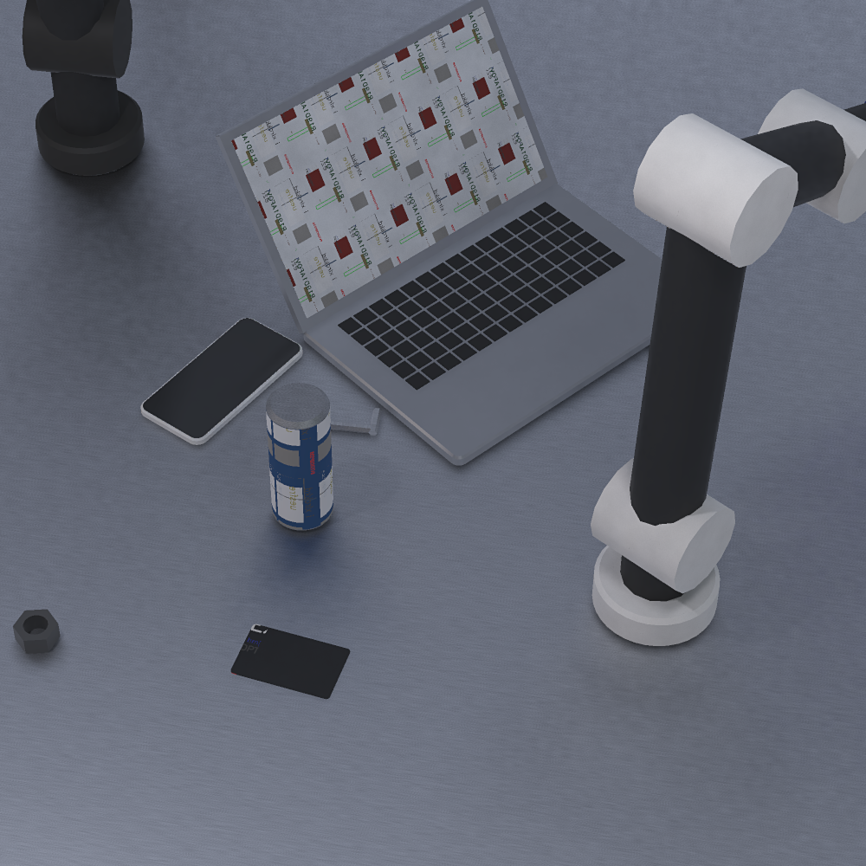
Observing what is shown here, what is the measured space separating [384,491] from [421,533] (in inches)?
2.30

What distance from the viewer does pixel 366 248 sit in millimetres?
2266

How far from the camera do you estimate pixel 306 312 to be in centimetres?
223.5

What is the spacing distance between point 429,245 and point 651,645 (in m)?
0.504

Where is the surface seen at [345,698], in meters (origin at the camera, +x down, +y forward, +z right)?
(0.214, 1.961, -0.071)

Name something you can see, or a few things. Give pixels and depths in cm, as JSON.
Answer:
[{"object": "phone", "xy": [221, 381], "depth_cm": 219.6}, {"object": "laptop", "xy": [440, 238], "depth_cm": 231.1}]

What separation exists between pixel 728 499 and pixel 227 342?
1.583ft

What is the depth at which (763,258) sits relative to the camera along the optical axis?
2.327 meters

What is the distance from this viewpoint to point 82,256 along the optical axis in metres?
2.322

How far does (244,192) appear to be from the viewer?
7.189 feet

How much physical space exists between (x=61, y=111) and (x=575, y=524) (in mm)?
689

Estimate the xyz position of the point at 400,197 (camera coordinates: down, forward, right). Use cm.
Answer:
(-22.1, 228.3, -3.1)

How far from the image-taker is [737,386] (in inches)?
86.92

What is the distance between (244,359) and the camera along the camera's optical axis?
221.5 centimetres

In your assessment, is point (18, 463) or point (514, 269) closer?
point (18, 463)

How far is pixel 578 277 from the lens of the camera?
2288mm

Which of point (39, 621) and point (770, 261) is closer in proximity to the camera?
point (39, 621)

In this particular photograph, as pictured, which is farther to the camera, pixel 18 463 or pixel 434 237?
pixel 434 237
